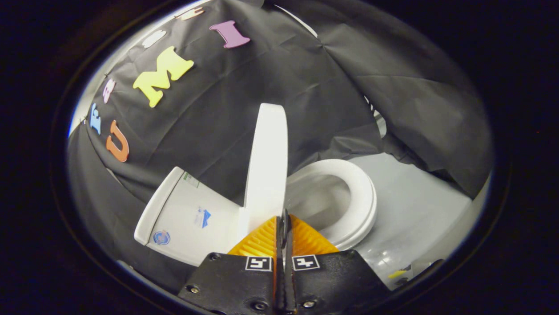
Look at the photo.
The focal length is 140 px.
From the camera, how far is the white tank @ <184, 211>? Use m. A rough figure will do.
0.34
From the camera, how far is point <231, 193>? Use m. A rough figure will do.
1.13
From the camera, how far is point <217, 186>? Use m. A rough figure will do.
1.05
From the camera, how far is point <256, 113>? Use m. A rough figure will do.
0.87
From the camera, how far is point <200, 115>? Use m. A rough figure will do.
0.75
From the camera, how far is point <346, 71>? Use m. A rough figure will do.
0.62
